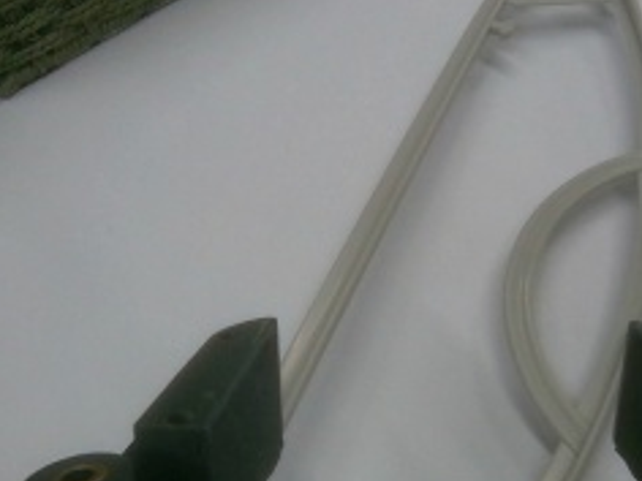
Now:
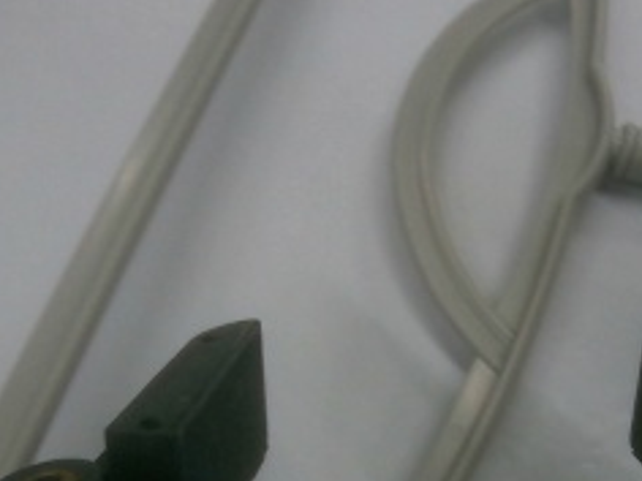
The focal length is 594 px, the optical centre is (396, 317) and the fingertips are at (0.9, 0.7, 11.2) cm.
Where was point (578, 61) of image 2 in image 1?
out of view
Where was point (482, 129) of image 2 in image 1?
[570, 272]
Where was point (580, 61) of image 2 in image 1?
out of view
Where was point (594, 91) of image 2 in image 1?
out of view
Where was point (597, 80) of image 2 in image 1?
out of view
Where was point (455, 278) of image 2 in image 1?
[543, 373]
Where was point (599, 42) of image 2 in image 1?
out of view
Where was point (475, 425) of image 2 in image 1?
out of view
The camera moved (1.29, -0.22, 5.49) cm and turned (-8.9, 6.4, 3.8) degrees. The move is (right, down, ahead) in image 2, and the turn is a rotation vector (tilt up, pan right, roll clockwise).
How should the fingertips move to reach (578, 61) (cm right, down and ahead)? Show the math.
Match in image 1: out of view, so can't triangulate
Depth ≈ 15.4 cm
Right of the camera = (x - centre x) * depth / focal length = (578 - 396) * 15.4 / 594 = 4.7 cm
Down from the camera = (y - centre y) * depth / focal length = (61 - 317) * 15.4 / 594 = -6.6 cm
From the fingertips = (right, down, depth) - fingertips = (4.7, -6.6, 15.4) - (0.9, 0.7, 11.2) = (3.8, -7.3, 4.2) cm
If I closed now, would that point be between the fingertips? no
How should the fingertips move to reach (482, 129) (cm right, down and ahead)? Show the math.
Match in image 1: (570, 272)
Lens distortion: small
Corrected for the turn = (570, 272) rotated by (8.9, -6.4, -3.8) degrees = (497, 170)
Shift in y = 170 - 129 = 41 px
Pixels from centre = 170 - 317 = -147 px
Depth = (focal length * move down - pixels from centre * move ahead) / shift = (594 * (-0.22) - (-147) * 5.49) / 41 = (-130.68 - (-807.03)) / 41 = 676.35 / 41 = 16.5 cm
Right of the camera = (x - centre x) * depth / focal length = (482 - 396) * 16.5 / 594 = 2.4 cm
Down from the camera = (y - centre y) * depth / focal length = (129 - 317) * 16.5 / 594 = -5.2 cm
From the fingertips = (right, down, depth) - fingertips = (2.4, -5.2, 16.5) - (0.9, 0.7, 11.2) = (1.5, -5.9, 5.3) cm
If I closed now, would that point be between the fingertips? no
